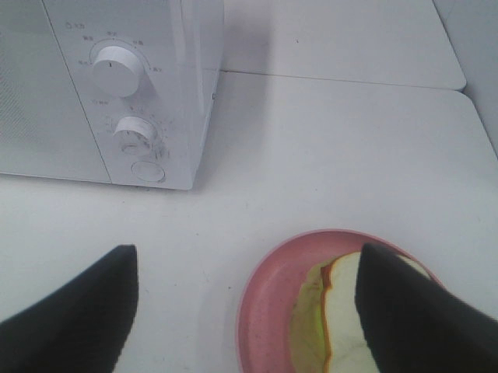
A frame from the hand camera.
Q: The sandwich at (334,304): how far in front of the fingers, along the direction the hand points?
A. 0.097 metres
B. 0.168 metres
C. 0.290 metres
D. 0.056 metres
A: B
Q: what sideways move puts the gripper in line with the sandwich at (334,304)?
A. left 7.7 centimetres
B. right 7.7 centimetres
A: B
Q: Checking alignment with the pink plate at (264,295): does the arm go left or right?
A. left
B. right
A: B
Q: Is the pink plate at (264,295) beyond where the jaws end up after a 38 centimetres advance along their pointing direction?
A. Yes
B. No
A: B
